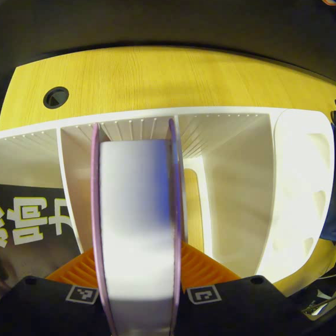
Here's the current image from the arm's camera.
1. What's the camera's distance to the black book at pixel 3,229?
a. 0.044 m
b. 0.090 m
b. 0.090 m
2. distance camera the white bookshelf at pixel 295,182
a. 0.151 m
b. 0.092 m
a. 0.151 m
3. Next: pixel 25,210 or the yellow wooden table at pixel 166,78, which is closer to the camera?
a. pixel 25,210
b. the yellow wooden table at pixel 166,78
a. pixel 25,210
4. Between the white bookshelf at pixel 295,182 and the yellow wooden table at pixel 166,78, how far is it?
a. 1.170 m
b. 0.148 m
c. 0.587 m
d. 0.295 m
d. 0.295 m
